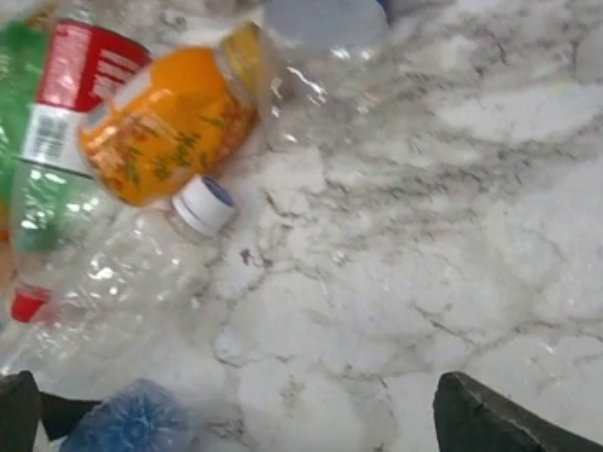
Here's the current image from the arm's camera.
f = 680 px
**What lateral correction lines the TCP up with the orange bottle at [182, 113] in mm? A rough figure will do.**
34 mm left.

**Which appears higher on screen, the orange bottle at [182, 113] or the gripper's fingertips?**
The orange bottle at [182, 113].

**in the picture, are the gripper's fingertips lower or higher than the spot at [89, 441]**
Higher.

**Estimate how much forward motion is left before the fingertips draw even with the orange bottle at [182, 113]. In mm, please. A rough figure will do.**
227 mm.

